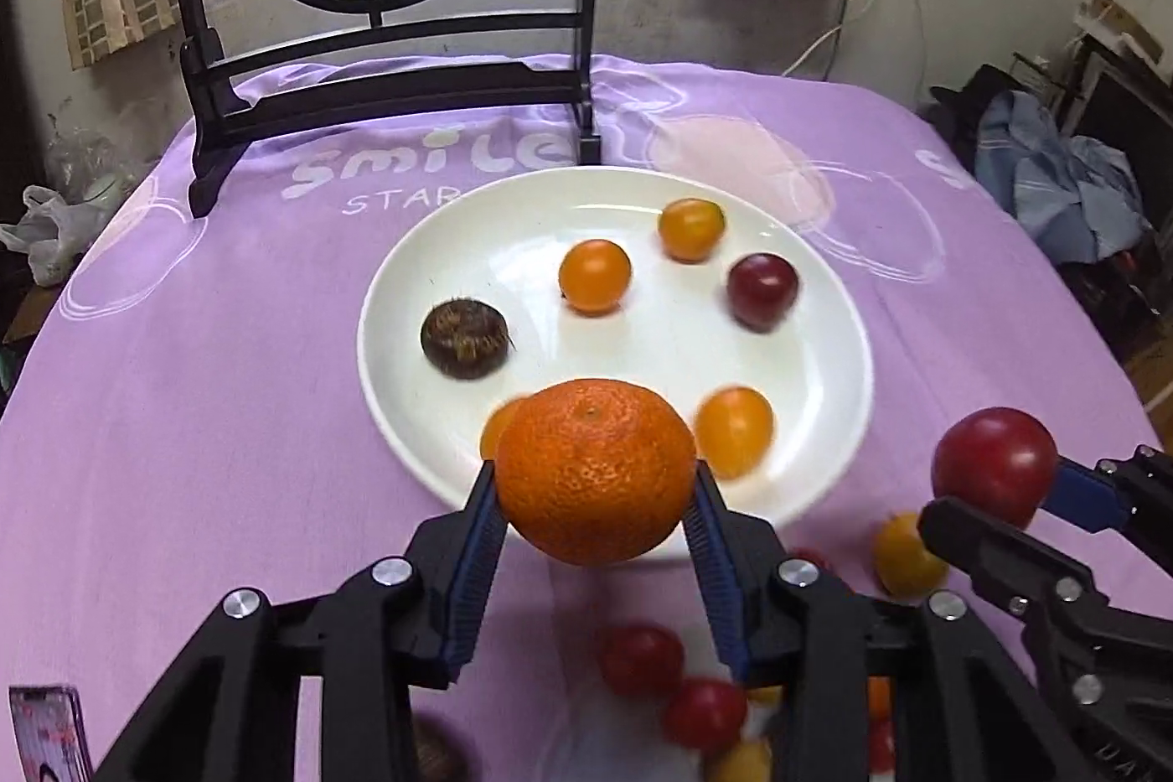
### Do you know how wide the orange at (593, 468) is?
41 mm

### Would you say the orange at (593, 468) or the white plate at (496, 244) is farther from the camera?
The white plate

